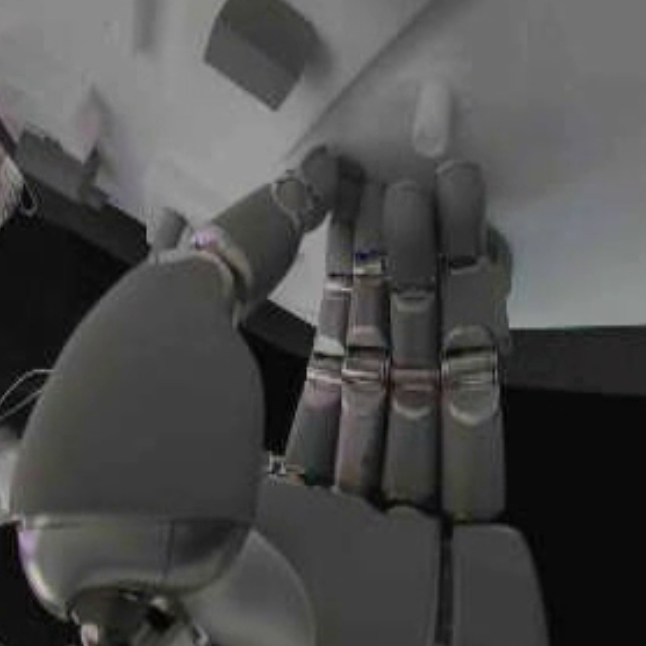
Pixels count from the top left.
Give me the range from the camera to the spot at pixel (305,3).
5.7 centimeters
camera to the spot at pixel (263,94) distance pls
6.4 centimeters
How far are the spot at pixel (191,42) and the spot at pixel (305,3) from each other?
4.3 centimeters
How far off is the spot at pixel (191,42) from whoever took this picture?
7.5 centimeters
From this vantage point, how far off is the spot at pixel (77,159)?
15.3 centimeters
Length of the straight line joining the spot at pixel (77,159) and the spot at pixel (514,310)?
28.4 centimeters
